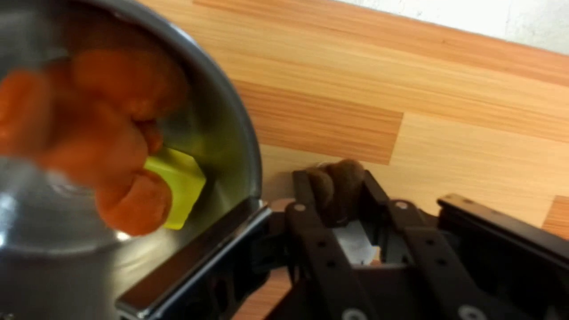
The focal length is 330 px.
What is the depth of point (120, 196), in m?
0.143
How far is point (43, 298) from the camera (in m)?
0.174
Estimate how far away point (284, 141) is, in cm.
18.0
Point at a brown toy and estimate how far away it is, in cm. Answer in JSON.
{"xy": [133, 200], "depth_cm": 14.4}
